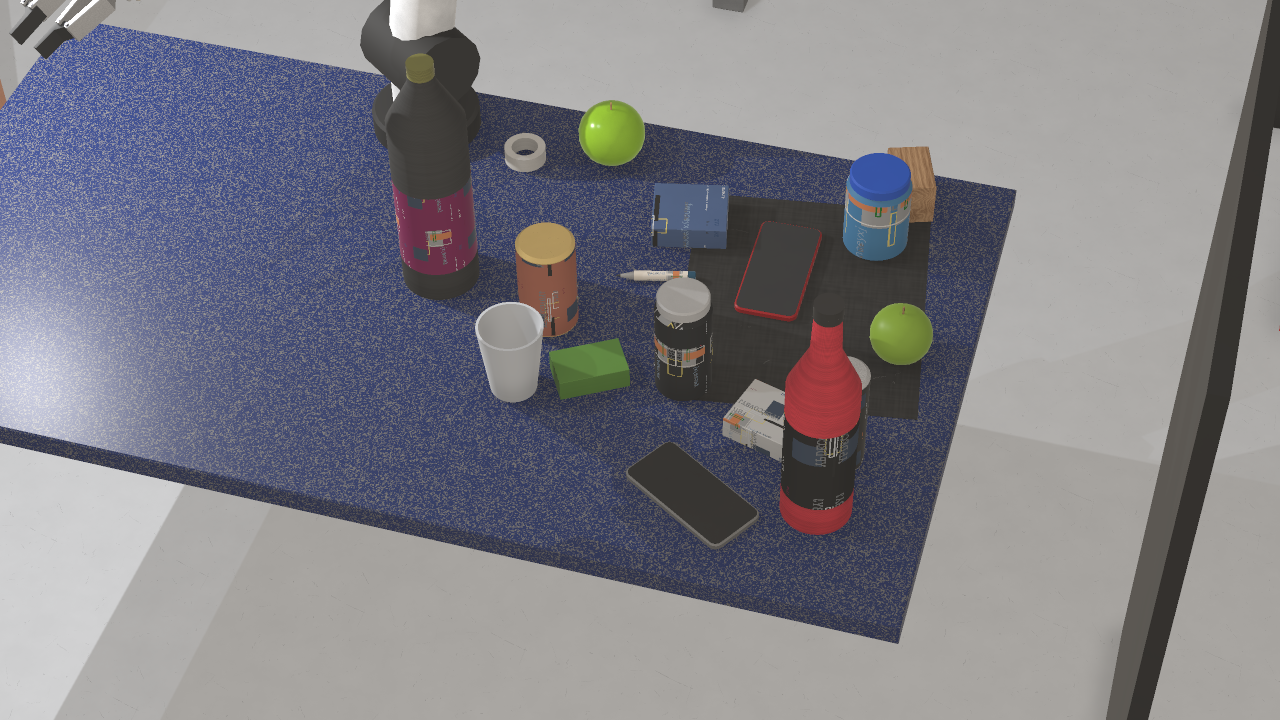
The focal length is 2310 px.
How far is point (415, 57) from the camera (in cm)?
244.5
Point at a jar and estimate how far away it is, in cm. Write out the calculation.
Position in the image: (877, 207)
Endpoints: (872, 260), (882, 153)
Apparent size = √((882 − 872)² + (260 − 153)²) = 107 px
True size ≈ 12.4 cm
Distance from the camera = focal length × true size / apparent size = 2310 × 12.4 / 107 = 267.7 cm
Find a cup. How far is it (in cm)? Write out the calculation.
Position in the image: (511, 349)
Endpoints: (509, 302), (509, 401)
Apparent size = 401 − 302 = 99 px
True size ≈ 10.8 cm
Distance from the camera = focal length × true size / apparent size = 2310 × 10.8 / 99 = 252.0 cm
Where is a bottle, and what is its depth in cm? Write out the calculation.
Position in the image: (432, 185)
Endpoints: (392, 180), (470, 173)
Apparent size = √((470 − 392)² + (180 − 173)²) = 78 px
True size ≈ 8.6 cm
Distance from the camera = focal length × true size / apparent size = 2310 × 8.6 / 78 = 254.7 cm
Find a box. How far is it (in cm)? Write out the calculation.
Position in the image: (690, 216)
Endpoints: (652, 214), (727, 217)
Apparent size = √((727 − 652)² + (217 − 214)²) = 75 px
True size ≈ 8.7 cm
Distance from the camera = focal length × true size / apparent size = 2310 × 8.7 / 75 = 268.0 cm
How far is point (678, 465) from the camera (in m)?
2.448
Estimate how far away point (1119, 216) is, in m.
3.877
